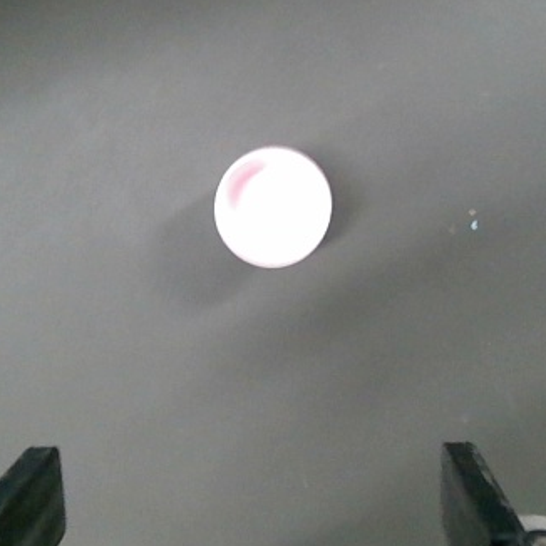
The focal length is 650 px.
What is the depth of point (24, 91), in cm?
47.3
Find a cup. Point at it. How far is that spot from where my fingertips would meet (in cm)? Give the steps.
Where the fingertips would meet: pixel (254, 486), depth ≈ 16.4 cm
Cup: pixel (275, 210), depth ≈ 44.8 cm
Forward = object depth - fingertip depth = 44.8 - 16.4 = 28.4 cm
Right of the fingertips ≈ -0.3 cm
Down from the fingertips ≈ -8.4 cm
Total distance = √(forward² + right² + down²) = √(28.4² + (-0.3)² + (-8.4)²) = 29.6 cm
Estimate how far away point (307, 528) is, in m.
0.546
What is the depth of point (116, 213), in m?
0.493
